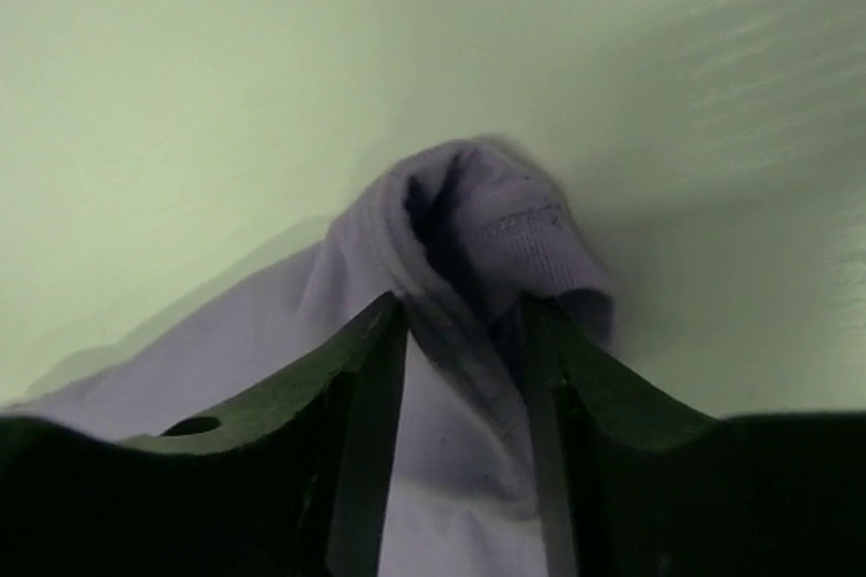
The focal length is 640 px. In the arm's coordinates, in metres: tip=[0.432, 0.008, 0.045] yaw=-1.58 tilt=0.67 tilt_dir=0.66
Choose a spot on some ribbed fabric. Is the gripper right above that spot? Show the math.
Ribbed fabric: pixel (491, 233)
Spot straight below the gripper: (461, 299)
Error right in the picture ≈ 0.008 m
Error up in the picture ≈ 0.018 m
Picture right, in the arm's axes = (cos(yaw), sin(yaw)) = (cos(-1.58), sin(-1.58)) = (-0.009, -1.000)
Picture up, in the arm's axes = (-sin(yaw), cos(yaw)) = (1.000, -0.009)
Move = error right × picture right + error up × picture up = 0.008 × (-0.009, -1.000) + 0.018 × (1.000, -0.009) = (0.018, -0.008) m
Goal = tip + move = (0.432, 0.008) + (0.018, -0.008) = (0.450, 0.000) m
Distance to move = √(0.018² + (-0.008)²) = 0.01970 m
Lined up (within 0.02 m)? 0.01970 < 0.02, so yes
